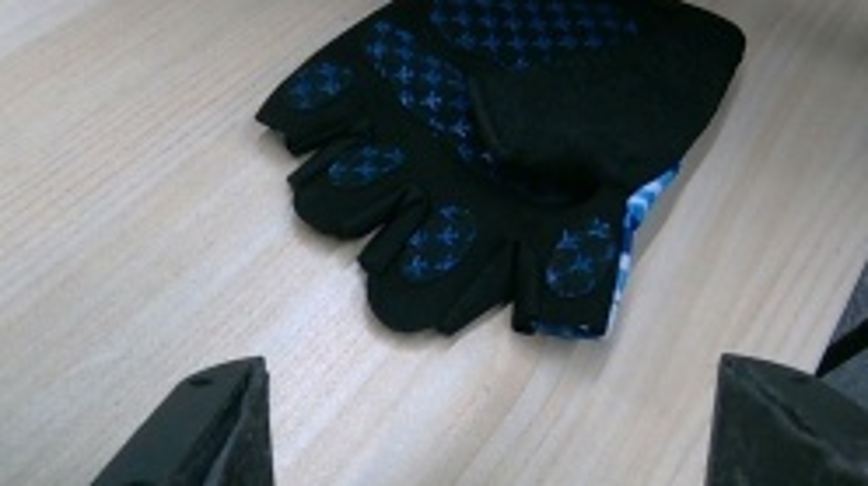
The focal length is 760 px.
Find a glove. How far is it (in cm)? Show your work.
Position in the image: (498, 117)
Edge pixels: (319, 50), (646, 211)
Apparent span = √((646 - 319)² + (211 - 50)²) = 364 px
Real span ≈ 8.6 cm
Distance = focal length · real span / apparent span = 760 · 8.6 / 364 = 18.0 cm
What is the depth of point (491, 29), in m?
0.193
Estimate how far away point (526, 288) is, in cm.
15.6
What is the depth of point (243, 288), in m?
0.155
